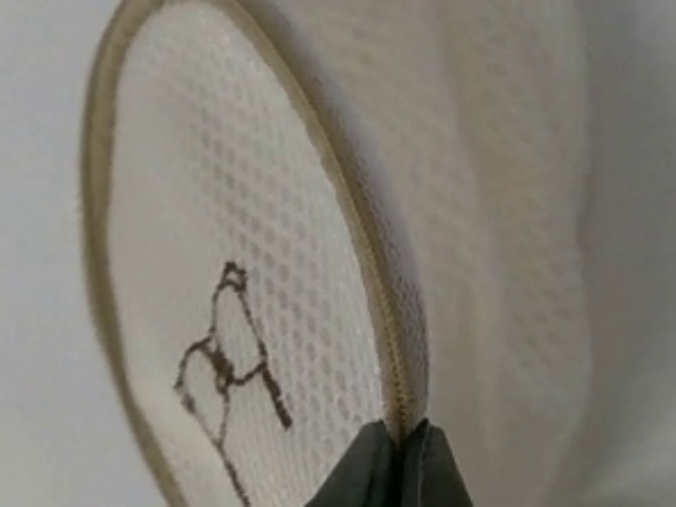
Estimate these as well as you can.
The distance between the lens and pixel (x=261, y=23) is 7.1 inches.
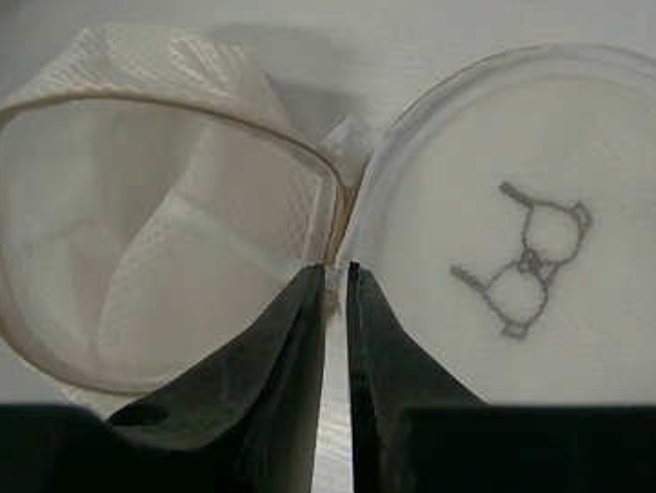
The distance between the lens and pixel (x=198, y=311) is 11.9 inches.
